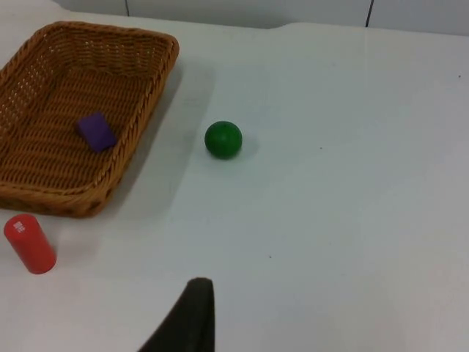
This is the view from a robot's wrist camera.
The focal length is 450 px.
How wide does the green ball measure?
Approximately 1.7 inches.
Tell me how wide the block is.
Just about 1.3 inches.
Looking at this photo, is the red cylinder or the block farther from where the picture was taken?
The block is more distant.
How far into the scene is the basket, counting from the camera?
The basket sits about 21.6 inches away.
